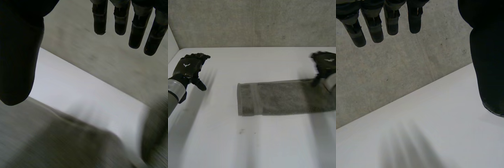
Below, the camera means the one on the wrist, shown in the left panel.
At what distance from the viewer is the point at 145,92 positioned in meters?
0.59

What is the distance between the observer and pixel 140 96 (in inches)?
23.71

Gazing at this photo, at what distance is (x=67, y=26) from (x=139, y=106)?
465 mm

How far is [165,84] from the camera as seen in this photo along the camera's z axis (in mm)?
559

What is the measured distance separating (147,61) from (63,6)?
0.42 meters

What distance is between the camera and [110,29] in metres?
0.56

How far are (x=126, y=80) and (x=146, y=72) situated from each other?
89 mm

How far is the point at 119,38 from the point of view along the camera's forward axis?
56.2 cm

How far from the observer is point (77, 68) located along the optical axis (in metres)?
0.62

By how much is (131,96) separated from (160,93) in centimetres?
12.4

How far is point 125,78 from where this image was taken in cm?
60.0

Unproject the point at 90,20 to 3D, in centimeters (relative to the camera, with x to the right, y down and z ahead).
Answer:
(2.9, -26.9, 57.5)

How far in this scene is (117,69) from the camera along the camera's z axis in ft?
1.96

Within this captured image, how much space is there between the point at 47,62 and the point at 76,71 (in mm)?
123

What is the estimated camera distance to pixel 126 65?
584mm

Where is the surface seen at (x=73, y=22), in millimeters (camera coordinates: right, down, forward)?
(-44, -266, 598)

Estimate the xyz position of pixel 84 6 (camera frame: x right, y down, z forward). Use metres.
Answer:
(0.002, -0.321, 0.568)

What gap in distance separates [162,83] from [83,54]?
36.4cm
